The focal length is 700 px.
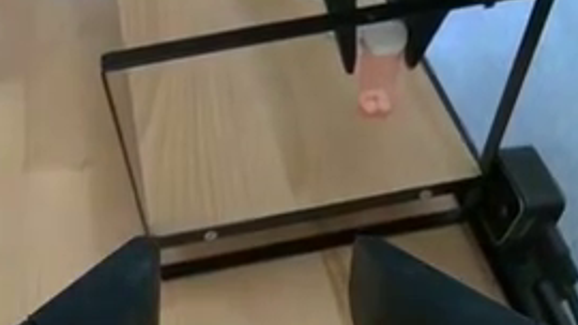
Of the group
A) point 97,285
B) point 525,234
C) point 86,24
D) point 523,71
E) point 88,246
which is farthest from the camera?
point 86,24

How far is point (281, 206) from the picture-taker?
0.41 meters

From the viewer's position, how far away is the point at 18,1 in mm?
606

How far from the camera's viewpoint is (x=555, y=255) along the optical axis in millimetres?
399

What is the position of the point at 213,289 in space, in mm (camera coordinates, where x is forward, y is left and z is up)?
(422, 48, -78)

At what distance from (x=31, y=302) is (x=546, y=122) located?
1380 mm

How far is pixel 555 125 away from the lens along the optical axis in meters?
1.58

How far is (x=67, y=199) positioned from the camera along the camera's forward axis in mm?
464

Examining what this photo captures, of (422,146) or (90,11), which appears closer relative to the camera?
(422,146)

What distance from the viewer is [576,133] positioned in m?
1.57

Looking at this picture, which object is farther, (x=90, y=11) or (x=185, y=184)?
(x=90, y=11)

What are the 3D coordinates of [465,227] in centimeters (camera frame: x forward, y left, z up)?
(45.5, -10.8, -4.1)

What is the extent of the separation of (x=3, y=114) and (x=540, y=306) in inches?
15.55

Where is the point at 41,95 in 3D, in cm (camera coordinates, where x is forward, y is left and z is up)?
(52.8, 19.7, 5.3)

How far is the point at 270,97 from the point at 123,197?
122 millimetres

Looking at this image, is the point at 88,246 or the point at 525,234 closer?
the point at 525,234

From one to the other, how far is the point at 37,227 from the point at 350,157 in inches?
8.31

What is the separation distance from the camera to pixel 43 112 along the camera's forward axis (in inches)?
20.32

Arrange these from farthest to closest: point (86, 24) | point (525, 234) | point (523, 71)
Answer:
point (86, 24) → point (525, 234) → point (523, 71)

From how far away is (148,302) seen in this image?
0.289ft

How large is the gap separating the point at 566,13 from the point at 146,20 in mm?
1549

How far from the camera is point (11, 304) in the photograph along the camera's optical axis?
413mm

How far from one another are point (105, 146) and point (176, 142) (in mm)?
83
